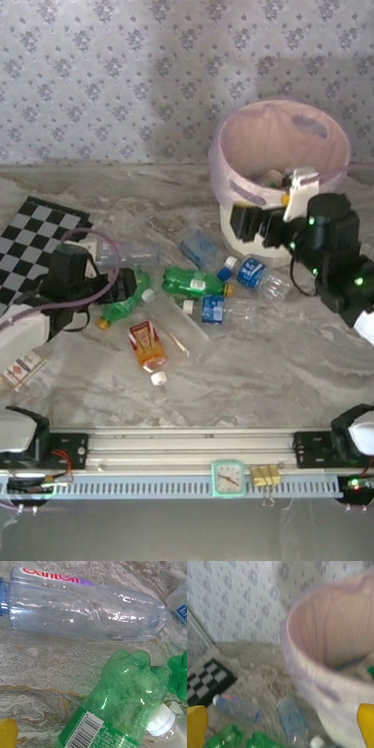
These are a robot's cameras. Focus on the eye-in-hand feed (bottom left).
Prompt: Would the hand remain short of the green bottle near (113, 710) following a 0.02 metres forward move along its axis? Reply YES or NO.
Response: YES

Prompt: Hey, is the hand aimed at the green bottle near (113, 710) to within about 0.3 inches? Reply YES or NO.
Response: NO

